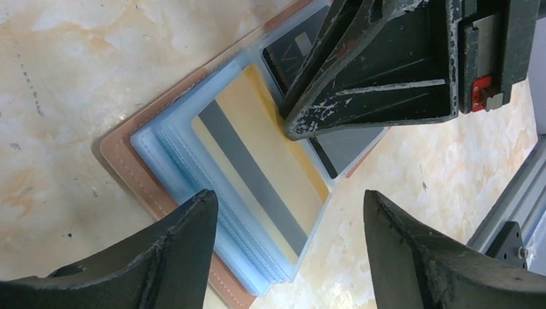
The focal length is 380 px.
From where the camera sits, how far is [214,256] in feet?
0.568

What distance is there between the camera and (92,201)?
0.145m

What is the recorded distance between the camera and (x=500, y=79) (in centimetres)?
14.3

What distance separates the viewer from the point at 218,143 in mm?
164

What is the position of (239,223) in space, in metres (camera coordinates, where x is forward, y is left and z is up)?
(0.167, 0.014, -0.030)

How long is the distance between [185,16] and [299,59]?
2.52 inches

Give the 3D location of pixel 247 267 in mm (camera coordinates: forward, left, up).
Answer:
(175, 11, -52)

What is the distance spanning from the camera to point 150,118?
0.515ft

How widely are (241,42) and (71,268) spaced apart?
0.451 feet

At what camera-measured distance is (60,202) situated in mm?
139

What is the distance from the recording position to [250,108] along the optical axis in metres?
0.180

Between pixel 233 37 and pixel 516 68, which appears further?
pixel 233 37

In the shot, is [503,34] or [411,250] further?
[503,34]

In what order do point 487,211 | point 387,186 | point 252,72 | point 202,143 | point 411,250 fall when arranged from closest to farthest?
1. point 411,250
2. point 202,143
3. point 252,72
4. point 387,186
5. point 487,211

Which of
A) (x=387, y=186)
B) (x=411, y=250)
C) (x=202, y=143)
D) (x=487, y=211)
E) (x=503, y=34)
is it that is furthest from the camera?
(x=487, y=211)

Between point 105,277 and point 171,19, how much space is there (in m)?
0.128

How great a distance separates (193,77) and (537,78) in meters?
0.539

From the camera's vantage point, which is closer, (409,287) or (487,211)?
(409,287)

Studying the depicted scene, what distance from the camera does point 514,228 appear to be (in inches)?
15.47

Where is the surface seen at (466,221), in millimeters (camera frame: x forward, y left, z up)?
(344, -180, -62)

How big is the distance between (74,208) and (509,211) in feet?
1.419

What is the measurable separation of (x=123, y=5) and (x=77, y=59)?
29 millimetres

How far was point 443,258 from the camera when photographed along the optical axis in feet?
0.265
